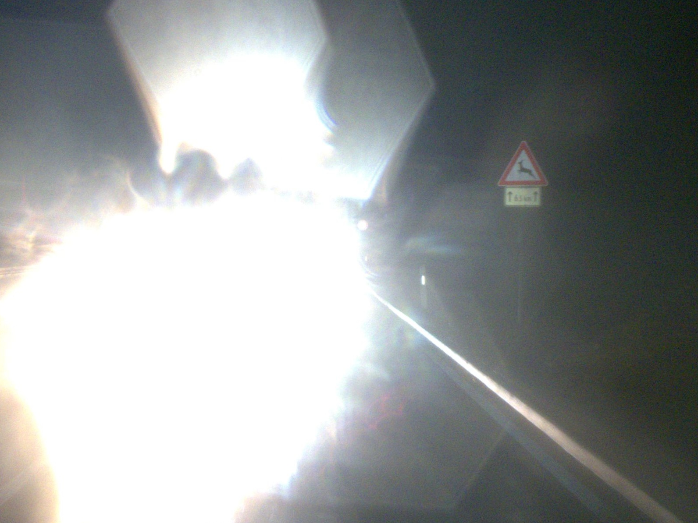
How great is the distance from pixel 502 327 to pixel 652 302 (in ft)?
16.3

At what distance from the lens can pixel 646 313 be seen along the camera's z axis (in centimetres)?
2012

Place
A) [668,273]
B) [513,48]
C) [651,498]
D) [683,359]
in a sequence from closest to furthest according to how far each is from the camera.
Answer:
[651,498]
[683,359]
[668,273]
[513,48]

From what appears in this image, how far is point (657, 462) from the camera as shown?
10.6 meters

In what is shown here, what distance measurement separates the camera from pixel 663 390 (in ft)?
49.6

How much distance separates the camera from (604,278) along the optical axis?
80.1 feet

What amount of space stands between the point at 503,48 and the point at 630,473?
1547 centimetres

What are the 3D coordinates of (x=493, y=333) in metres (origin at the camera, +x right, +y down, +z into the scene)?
(2.35, 1.16, 24.50)

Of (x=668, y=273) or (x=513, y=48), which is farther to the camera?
(x=513, y=48)

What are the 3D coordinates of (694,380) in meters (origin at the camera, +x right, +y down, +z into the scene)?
(3.35, 1.15, 14.66)

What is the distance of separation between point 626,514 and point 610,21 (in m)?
21.7

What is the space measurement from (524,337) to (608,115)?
7.41 meters

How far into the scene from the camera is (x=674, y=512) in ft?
27.2

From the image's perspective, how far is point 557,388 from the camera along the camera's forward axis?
625 inches

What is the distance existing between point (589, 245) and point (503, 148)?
5.12 metres

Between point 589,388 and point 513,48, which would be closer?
point 589,388

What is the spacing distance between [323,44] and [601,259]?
18.4 meters

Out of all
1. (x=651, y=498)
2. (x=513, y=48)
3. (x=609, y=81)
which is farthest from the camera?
(x=609, y=81)

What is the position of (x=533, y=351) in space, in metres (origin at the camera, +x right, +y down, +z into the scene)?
(2.54, 1.24, 20.74)

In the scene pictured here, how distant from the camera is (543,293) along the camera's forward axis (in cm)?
2436

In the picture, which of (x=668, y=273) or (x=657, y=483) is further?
(x=668, y=273)

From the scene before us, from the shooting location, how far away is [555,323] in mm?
23873

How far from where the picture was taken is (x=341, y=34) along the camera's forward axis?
43721 millimetres
